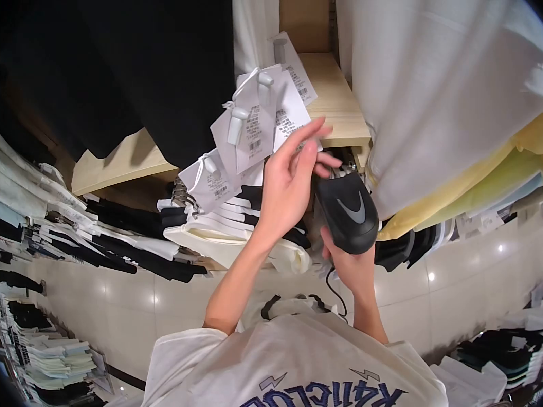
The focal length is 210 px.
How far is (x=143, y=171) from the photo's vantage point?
339mm

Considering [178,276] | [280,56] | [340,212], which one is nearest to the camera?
[340,212]

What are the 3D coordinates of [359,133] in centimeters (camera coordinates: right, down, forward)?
(14.4, -11.6, 30.7)

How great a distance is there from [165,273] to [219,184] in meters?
0.770

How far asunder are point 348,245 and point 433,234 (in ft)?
1.944

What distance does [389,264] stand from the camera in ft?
2.479

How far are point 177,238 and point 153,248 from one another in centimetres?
19.1

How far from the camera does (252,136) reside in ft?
0.861

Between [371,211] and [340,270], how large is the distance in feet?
0.315

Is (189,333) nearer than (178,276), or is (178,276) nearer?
(189,333)

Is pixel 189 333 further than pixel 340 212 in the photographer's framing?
Yes

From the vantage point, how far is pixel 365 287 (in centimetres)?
26.9

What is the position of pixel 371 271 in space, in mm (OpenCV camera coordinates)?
(144, 98, 267)

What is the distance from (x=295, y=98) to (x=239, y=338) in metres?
0.414

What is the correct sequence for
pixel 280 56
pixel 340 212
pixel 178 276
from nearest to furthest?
pixel 340 212 < pixel 280 56 < pixel 178 276

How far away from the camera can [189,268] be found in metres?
1.026

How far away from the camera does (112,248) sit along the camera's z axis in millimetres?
710

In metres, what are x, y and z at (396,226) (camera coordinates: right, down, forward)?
(0.173, 0.032, 0.252)

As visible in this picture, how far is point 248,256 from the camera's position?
28.0 cm

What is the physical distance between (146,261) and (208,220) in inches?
19.62

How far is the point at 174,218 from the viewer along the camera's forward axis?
1.965ft

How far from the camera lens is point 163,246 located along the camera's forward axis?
0.793 meters
